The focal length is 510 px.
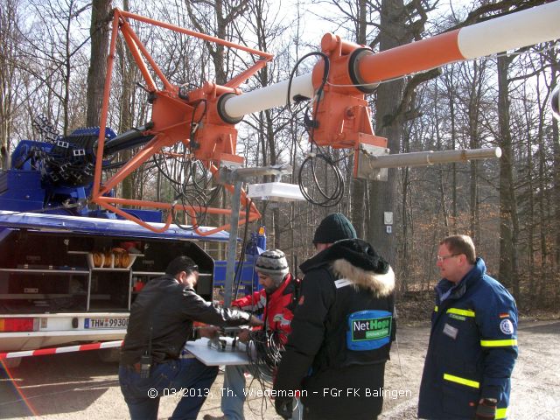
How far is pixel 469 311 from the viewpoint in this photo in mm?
3248

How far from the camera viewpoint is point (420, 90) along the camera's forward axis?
920 inches

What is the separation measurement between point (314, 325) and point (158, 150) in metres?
3.50

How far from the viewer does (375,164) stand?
3268 millimetres

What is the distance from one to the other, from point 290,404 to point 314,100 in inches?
77.6

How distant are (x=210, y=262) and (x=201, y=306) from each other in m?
3.47

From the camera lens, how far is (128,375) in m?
3.90

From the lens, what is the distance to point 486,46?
276 centimetres

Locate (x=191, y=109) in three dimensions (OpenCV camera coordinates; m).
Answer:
(-0.92, -1.04, 5.33)

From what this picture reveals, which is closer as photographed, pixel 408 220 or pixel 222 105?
pixel 222 105

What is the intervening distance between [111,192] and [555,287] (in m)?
15.8

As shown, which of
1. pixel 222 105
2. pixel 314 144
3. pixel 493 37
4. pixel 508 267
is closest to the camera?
pixel 493 37

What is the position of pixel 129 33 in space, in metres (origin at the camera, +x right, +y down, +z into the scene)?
(-1.57, -1.85, 5.39)

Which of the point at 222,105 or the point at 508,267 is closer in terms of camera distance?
the point at 222,105

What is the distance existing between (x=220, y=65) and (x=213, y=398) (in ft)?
39.9

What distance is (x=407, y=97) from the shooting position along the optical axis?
9.53 m

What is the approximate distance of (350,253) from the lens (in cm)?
302

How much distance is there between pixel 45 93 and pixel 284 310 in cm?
2037

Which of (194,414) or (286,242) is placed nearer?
(194,414)

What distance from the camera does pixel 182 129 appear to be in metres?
5.46

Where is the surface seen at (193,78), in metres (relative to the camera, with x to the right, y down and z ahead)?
(-3.12, -4.77, 18.62)

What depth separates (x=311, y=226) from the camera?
30.2m

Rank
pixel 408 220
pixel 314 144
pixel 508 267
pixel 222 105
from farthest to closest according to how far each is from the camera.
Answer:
pixel 408 220, pixel 508 267, pixel 222 105, pixel 314 144
